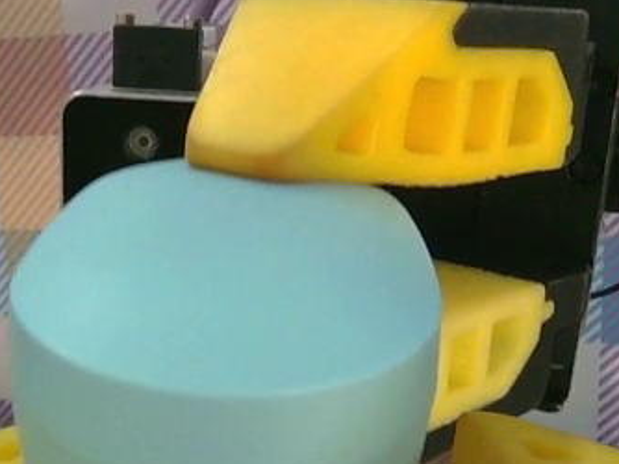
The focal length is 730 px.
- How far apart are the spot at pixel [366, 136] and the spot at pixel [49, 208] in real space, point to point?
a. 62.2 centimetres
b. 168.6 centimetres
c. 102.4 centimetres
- a
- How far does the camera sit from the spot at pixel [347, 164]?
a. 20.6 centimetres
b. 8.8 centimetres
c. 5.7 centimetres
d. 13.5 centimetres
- b
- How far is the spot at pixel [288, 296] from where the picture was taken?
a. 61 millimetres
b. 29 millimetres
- a
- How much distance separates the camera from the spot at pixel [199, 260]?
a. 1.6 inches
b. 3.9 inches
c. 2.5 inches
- c
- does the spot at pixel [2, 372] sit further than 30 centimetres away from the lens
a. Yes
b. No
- a
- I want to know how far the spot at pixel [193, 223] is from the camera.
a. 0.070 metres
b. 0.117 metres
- a
